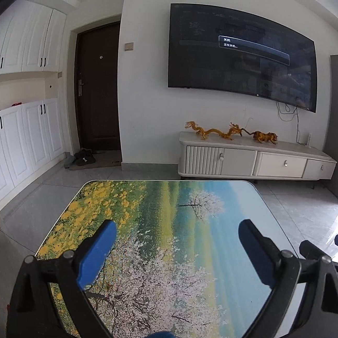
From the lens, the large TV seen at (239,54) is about 39.3 inches away.
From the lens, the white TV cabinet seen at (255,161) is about 46.5 inches away.
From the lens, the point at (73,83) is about 70.4 inches away.
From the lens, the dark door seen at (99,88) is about 73.8 inches away.
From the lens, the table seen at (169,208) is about 15.8 inches away.
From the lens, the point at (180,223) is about 13.8 inches away.
